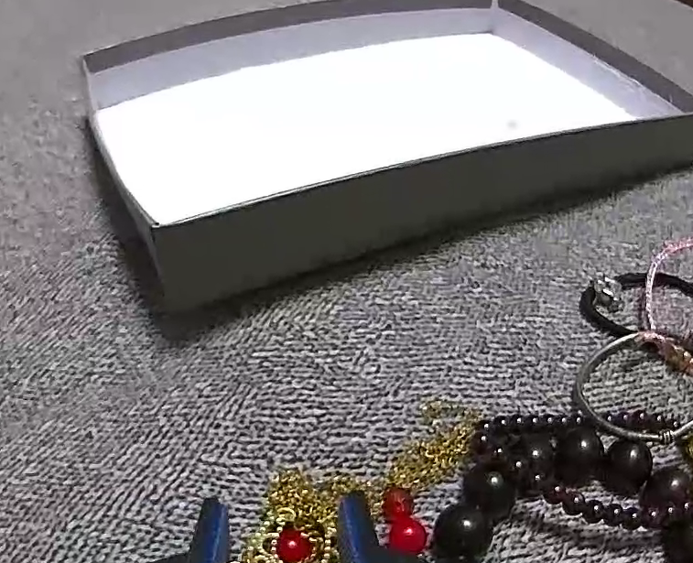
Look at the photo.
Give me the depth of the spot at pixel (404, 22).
356 millimeters
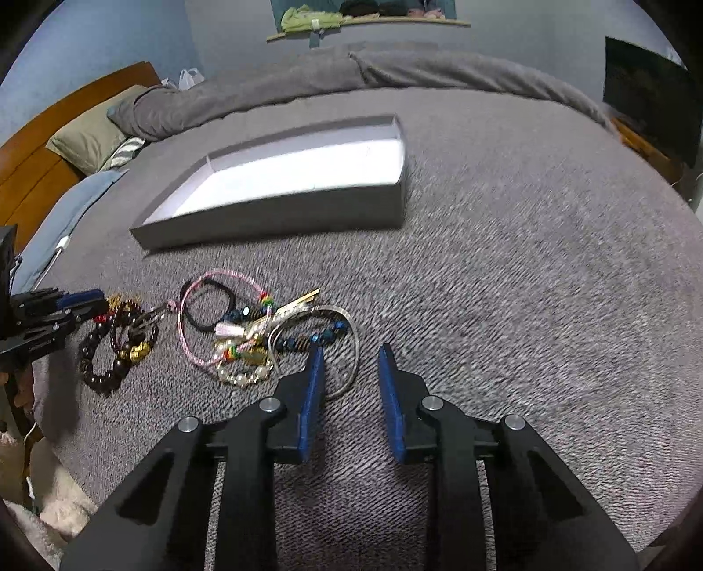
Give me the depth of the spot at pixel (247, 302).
167 millimeters
